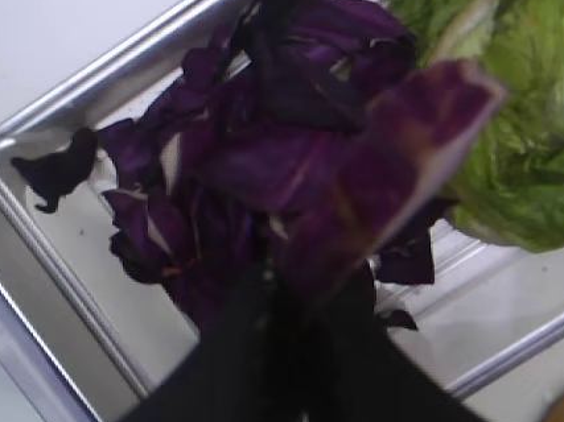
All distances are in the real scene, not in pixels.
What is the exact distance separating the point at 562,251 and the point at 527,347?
0.118 feet

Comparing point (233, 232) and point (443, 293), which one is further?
point (443, 293)

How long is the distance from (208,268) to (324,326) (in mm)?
114

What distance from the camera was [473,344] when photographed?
23.2 cm

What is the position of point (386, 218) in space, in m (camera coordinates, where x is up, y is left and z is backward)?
(-0.001, -0.015, -0.092)

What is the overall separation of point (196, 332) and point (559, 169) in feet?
0.437

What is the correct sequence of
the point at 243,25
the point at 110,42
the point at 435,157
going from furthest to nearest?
the point at 110,42, the point at 243,25, the point at 435,157

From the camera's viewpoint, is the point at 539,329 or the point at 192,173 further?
the point at 539,329

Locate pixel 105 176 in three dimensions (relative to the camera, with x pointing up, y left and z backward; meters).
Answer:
(0.012, 0.061, -0.223)

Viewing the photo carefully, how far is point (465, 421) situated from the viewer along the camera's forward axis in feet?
0.231

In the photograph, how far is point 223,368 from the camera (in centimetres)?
8.3

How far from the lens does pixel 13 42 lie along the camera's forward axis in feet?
0.708

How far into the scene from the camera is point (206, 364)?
0.278 ft

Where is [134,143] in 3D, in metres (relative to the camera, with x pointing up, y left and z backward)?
(0.023, 0.049, -0.214)

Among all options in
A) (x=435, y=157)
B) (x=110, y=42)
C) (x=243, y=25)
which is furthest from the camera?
(x=110, y=42)

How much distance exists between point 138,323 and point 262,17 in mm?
115

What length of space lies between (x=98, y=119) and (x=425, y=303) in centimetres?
13.0

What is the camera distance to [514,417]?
236mm

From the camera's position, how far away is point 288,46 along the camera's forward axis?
203 mm

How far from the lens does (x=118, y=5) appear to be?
21.2 centimetres

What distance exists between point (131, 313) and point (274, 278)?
5.24 inches

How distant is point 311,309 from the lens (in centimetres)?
10.1
